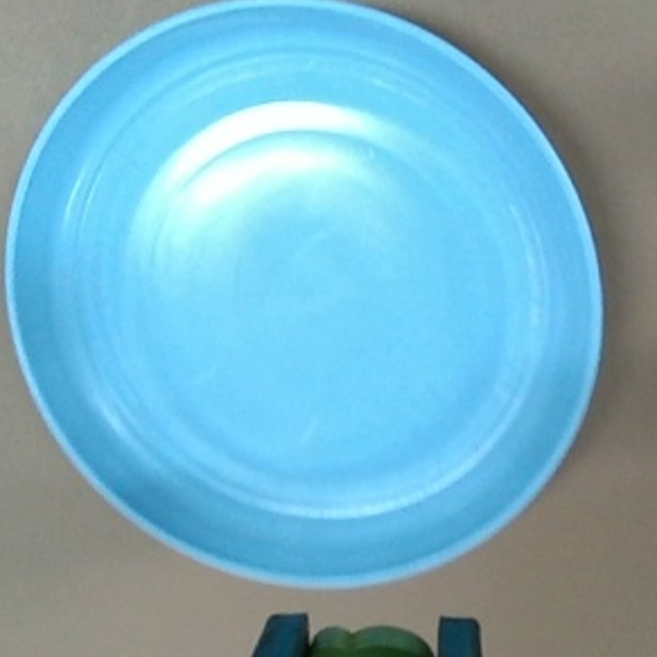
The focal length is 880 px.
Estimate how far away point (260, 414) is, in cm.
32.2
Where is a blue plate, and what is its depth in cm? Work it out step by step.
Position in the image: (305, 301)
Endpoints: (7, 291), (599, 291)
Span in pixels = 599 - 7 = 592 px
Actual span ~ 19.5 cm
Distance from the camera = focal length * actual span / span in pixels = 880 * 19.5 / 592 = 29.0 cm
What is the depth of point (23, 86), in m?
0.299
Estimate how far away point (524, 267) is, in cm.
29.2
